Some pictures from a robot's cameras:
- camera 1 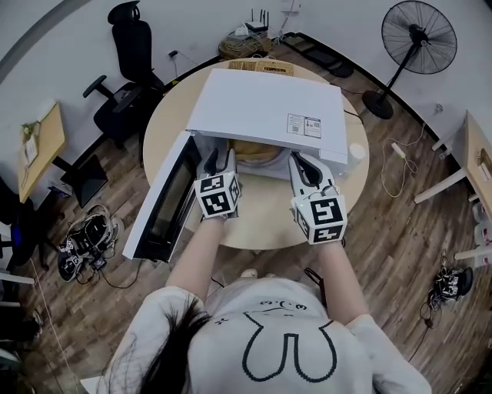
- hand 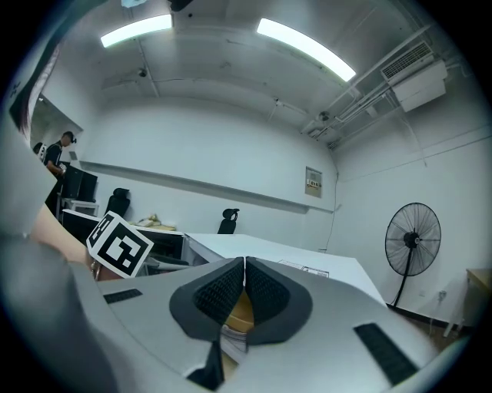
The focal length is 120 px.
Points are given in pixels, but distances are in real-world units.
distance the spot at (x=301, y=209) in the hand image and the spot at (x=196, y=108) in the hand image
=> 279 cm
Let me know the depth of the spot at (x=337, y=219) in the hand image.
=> 212 cm
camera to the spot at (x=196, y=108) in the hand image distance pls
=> 173 cm
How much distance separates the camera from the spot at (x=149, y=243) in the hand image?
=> 14 cm
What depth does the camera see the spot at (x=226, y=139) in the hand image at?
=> 181 cm
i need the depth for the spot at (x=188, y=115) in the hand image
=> 168 cm
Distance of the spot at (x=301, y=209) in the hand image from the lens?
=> 216 cm
